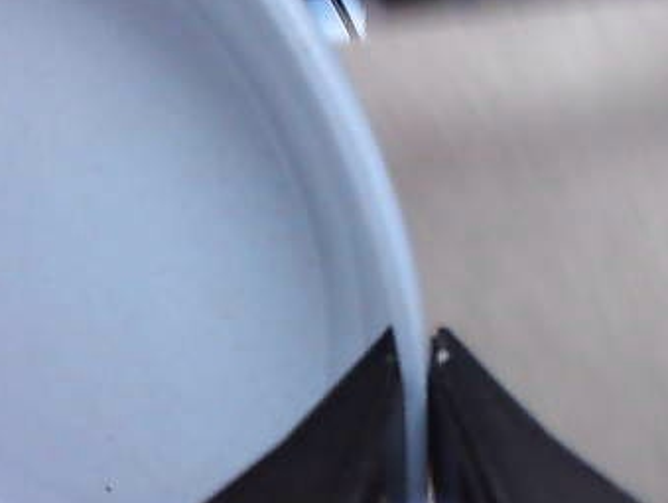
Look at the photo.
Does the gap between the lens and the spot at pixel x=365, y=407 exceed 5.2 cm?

Yes.

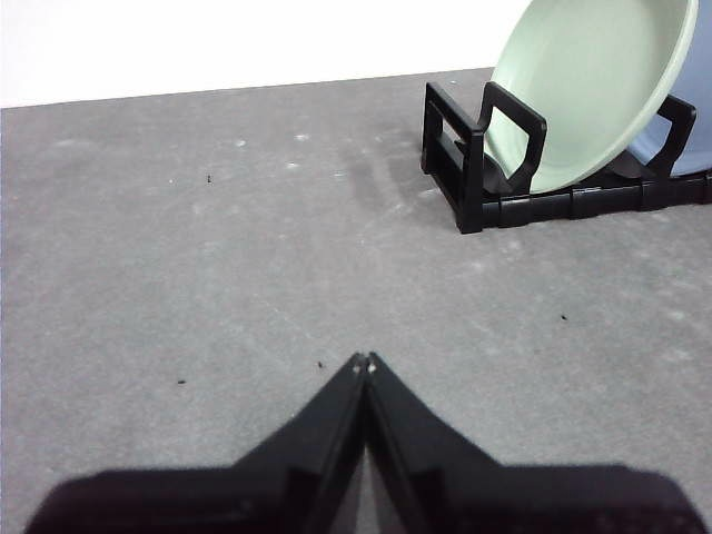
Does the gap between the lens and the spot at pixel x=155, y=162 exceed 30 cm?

Yes.

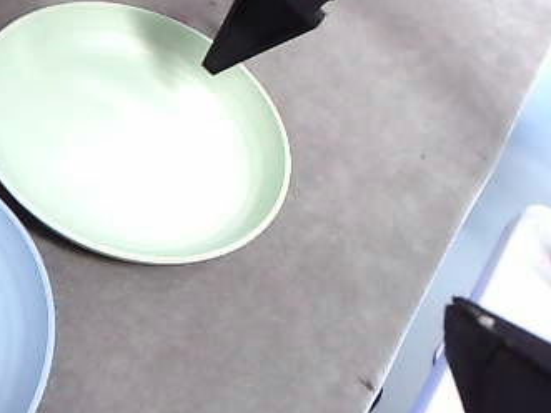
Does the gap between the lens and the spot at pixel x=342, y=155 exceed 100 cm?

No.

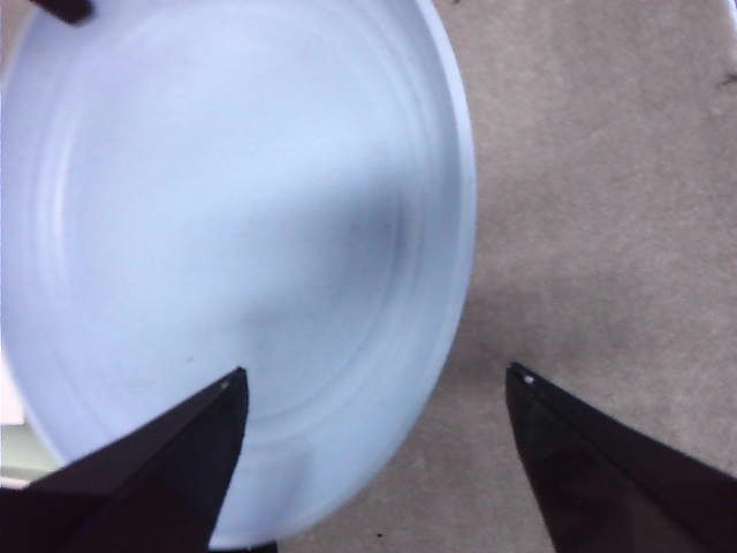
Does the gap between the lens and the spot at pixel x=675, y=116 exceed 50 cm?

No.

